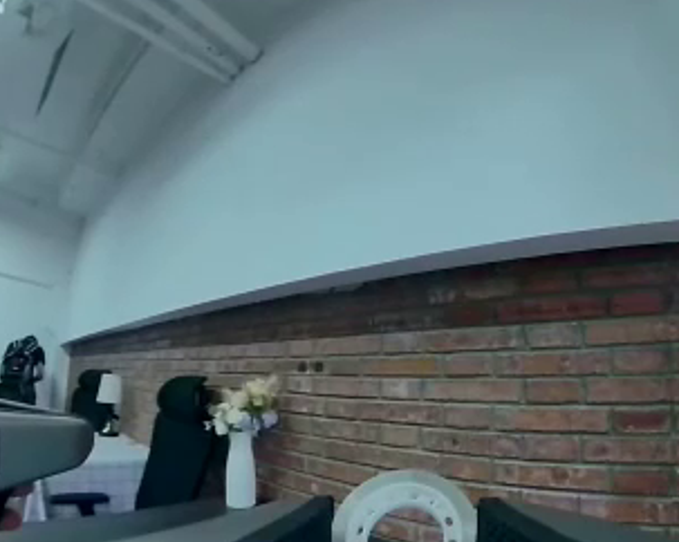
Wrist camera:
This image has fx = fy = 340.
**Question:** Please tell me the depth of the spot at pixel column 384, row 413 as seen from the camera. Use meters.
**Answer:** Approx. 0.785 m.

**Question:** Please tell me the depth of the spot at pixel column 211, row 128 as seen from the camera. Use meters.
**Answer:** Approx. 1.788 m.

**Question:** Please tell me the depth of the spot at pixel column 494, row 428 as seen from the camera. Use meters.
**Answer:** Approx. 0.603 m.

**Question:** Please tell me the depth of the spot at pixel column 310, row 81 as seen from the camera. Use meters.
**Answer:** Approx. 1.266 m.

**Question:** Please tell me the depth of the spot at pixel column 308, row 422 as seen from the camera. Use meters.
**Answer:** Approx. 0.940 m.

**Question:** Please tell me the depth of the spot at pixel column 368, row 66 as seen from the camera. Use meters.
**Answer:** Approx. 1.062 m.

